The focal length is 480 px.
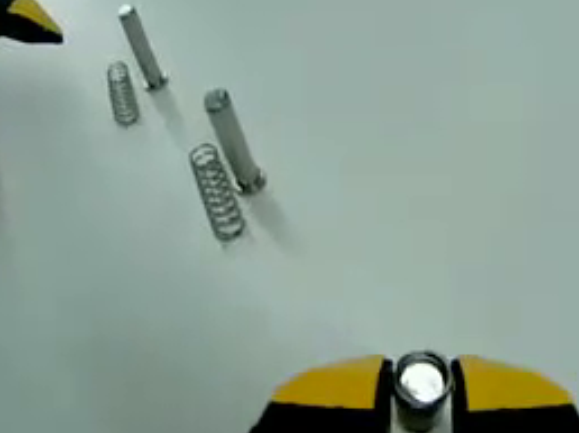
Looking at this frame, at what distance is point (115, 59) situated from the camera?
32.6cm

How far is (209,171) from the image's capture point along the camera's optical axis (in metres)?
0.243

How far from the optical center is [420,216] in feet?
0.681

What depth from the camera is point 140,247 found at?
9.08 inches

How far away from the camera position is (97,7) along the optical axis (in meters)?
0.382

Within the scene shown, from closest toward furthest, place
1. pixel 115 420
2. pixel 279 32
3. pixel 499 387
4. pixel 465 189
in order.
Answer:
pixel 499 387 < pixel 115 420 < pixel 465 189 < pixel 279 32

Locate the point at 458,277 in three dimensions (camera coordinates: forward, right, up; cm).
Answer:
(18.8, 6.9, -2.7)

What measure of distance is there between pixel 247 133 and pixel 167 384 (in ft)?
0.451

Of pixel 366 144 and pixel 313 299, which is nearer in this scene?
pixel 313 299

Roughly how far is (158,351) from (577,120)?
0.791ft

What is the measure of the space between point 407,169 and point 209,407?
0.468 ft

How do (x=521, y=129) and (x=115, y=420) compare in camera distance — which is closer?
(x=115, y=420)

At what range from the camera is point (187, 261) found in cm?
22.1

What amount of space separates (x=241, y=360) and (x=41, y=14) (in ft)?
0.784

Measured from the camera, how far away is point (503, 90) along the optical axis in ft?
0.782

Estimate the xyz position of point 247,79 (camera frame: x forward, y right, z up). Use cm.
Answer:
(28.1, -2.7, 8.2)

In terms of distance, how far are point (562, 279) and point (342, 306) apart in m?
0.094

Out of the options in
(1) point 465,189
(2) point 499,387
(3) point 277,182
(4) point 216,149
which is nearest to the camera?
(2) point 499,387

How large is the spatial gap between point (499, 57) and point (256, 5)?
181 millimetres

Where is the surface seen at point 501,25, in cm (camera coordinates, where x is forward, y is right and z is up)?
(26.9, 13.6, 12.5)

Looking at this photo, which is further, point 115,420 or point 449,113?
point 449,113

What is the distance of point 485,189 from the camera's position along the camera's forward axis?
0.681 ft

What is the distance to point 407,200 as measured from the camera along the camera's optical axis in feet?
0.701
